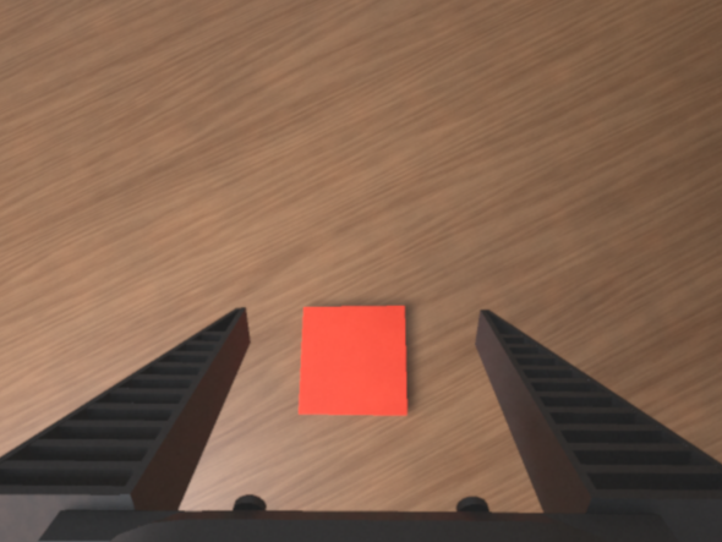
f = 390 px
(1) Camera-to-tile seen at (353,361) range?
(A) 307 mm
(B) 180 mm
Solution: B
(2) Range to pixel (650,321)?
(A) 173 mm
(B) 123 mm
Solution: A
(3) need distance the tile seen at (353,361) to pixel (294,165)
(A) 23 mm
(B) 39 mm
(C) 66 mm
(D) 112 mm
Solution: D
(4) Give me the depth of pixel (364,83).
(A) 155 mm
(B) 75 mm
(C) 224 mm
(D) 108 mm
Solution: C
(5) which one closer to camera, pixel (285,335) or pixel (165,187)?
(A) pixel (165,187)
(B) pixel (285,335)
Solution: B
